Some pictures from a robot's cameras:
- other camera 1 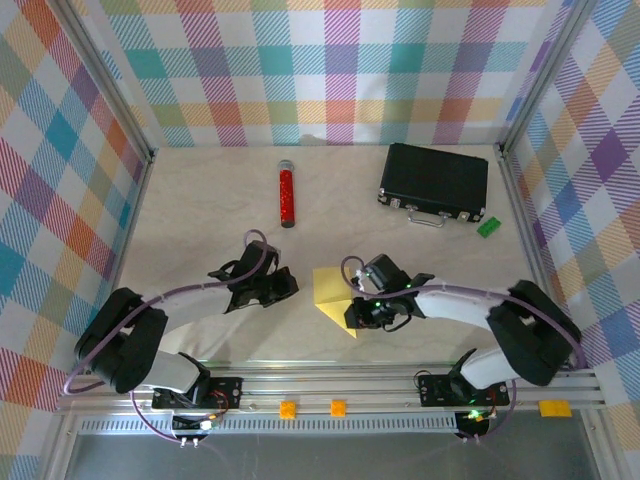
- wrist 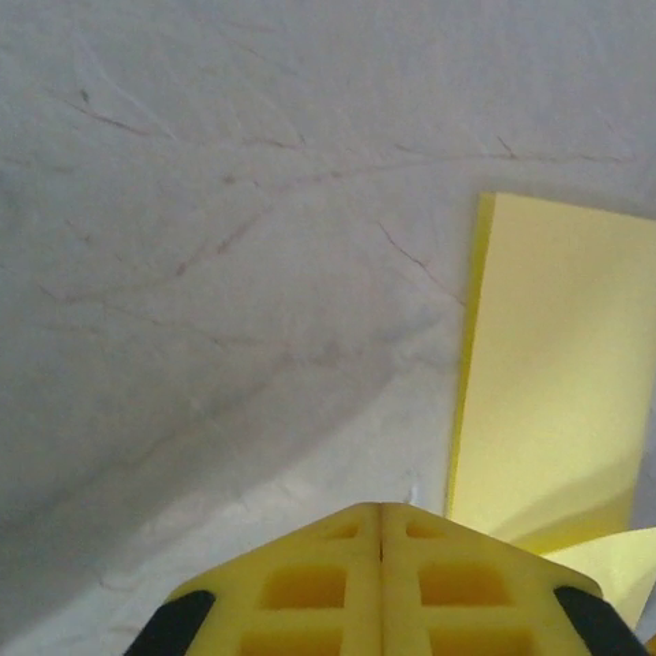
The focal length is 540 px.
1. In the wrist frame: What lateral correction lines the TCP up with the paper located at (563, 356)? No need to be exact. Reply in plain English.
About 2 in right, I think.
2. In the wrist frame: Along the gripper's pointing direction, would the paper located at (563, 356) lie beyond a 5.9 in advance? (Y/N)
N
